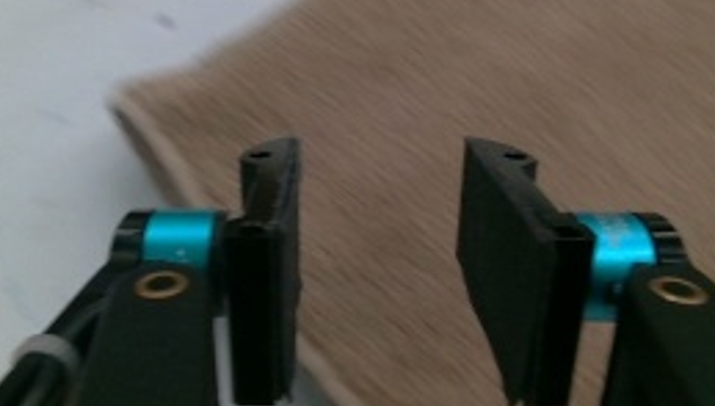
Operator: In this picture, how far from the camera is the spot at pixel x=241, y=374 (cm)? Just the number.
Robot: 8.1
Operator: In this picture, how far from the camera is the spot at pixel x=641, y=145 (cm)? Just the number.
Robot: 20.5
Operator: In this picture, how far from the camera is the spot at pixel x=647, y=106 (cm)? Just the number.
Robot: 21.3
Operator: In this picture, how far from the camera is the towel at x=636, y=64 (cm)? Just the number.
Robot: 22.2
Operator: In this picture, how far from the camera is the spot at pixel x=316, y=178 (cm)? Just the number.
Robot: 18.8
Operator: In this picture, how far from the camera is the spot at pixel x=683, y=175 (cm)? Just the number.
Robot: 19.9
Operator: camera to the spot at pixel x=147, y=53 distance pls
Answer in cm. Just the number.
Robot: 22.1
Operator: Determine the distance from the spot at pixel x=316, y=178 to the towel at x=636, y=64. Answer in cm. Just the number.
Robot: 12.7
